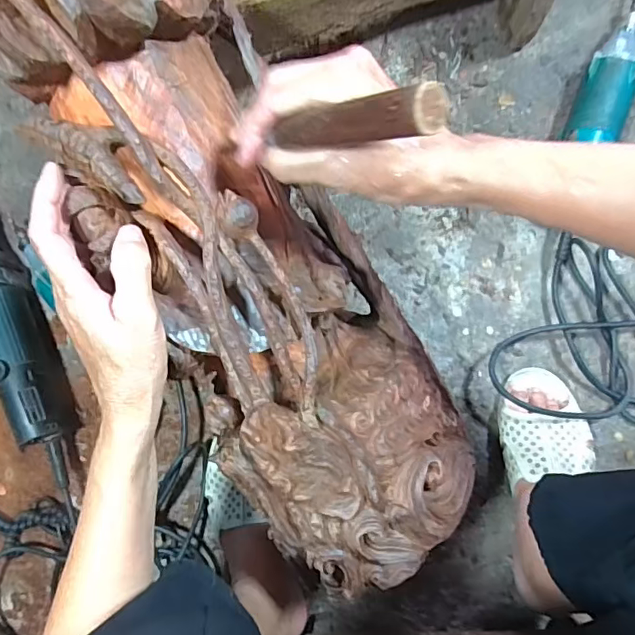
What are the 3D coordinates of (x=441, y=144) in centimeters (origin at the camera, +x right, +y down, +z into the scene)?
(6.9, -9.5, 29.9)

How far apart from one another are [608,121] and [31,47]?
19.68 inches

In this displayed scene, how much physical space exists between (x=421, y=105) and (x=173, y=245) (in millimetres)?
176

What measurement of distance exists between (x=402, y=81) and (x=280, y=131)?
34.6 cm

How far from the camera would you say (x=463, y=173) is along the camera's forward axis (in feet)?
0.960

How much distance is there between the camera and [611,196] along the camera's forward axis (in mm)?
256

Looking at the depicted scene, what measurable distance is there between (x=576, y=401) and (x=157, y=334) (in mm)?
438

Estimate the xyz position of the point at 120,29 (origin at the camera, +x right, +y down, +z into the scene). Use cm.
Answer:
(-11.3, -16.4, 31.2)

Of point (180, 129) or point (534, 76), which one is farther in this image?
point (534, 76)

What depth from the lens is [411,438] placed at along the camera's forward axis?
1.276 ft

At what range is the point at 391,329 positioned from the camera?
442 millimetres

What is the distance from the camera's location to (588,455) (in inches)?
20.73

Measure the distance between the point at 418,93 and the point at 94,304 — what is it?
21.6 centimetres

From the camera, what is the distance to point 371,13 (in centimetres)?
51.9

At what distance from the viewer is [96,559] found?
1.082 ft

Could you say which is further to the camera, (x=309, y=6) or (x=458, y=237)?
(x=458, y=237)

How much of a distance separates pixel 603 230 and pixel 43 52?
31.5 cm

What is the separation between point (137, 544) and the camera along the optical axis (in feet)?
1.135

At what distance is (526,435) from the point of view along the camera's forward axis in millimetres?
532

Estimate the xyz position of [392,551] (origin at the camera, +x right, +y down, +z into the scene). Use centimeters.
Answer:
(5.6, 17.6, 38.0)

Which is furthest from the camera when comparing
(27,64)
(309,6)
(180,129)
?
(309,6)

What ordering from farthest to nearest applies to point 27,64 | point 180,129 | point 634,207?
1. point 180,129
2. point 27,64
3. point 634,207
